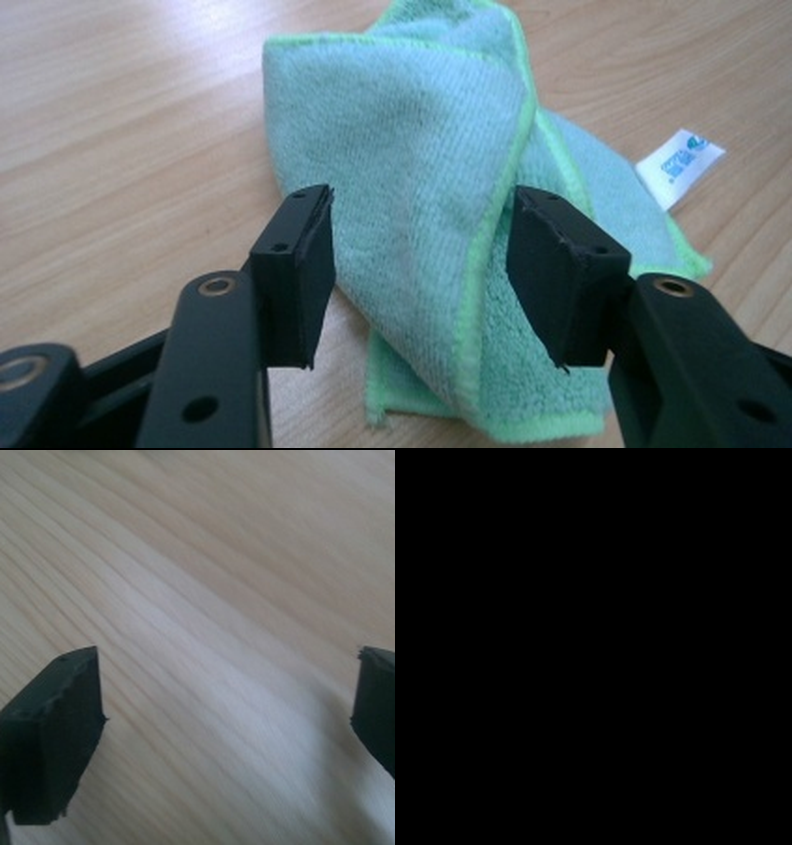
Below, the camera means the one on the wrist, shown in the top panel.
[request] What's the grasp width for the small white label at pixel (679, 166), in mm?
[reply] 20mm
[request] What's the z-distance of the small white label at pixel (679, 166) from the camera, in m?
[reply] 0.167m
